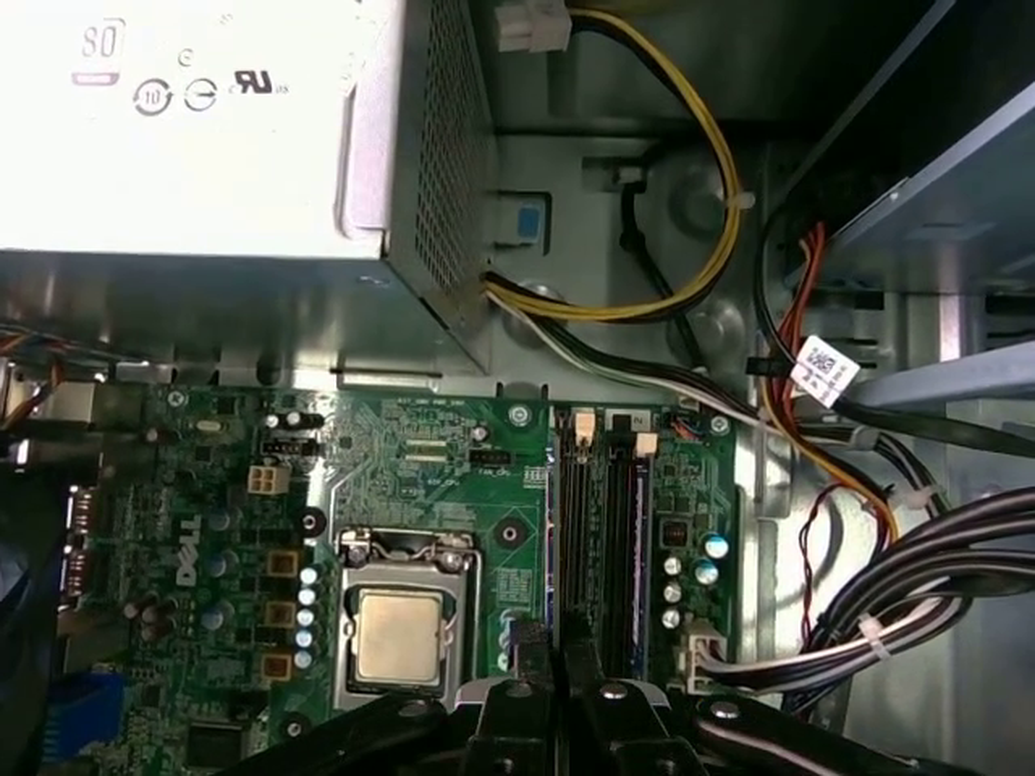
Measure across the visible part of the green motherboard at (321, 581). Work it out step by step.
Physical size ≈ 24.0 cm
Edges: (80, 581), (735, 581)
Size in the image = 735 - 80 = 655 px
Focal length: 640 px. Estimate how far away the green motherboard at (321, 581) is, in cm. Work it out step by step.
Depth = focal length * physical size / size in the image = 640 * 24.0 / 655 = 23.5 cm
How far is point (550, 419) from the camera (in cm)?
23.5
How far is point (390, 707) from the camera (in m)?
0.10
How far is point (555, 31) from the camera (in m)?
0.18
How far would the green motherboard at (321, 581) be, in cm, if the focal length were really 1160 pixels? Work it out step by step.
Depth = focal length * physical size / size in the image = 1160 * 24.0 / 655 = 42.5 cm
